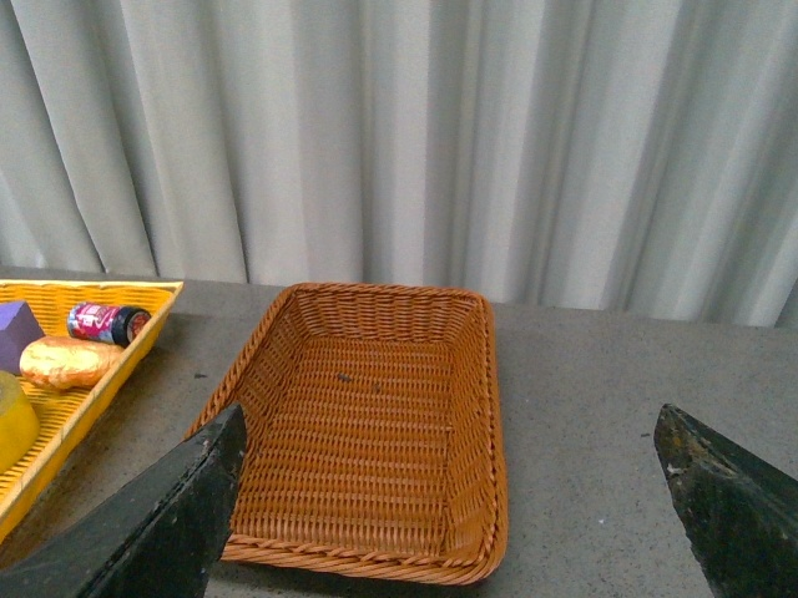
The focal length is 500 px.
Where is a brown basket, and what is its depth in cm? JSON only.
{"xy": [480, 498], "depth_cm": 35.4}
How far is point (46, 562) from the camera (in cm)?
6.0
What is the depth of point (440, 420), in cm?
47.8
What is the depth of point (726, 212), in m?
0.601
